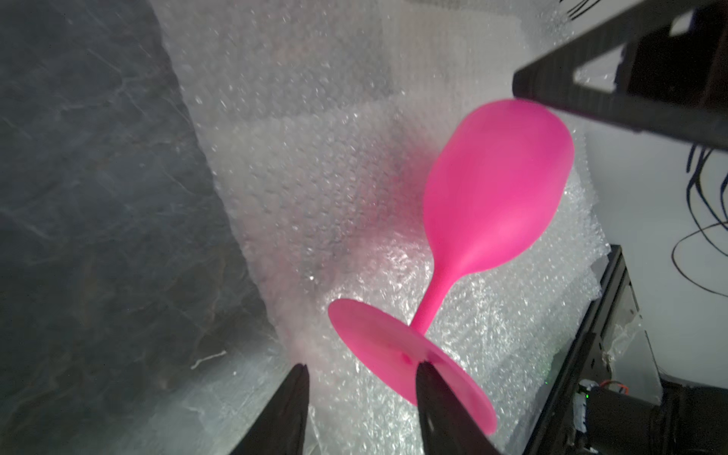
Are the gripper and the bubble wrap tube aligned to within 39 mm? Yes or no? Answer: No.
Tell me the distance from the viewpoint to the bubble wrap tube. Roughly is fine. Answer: 164 mm.
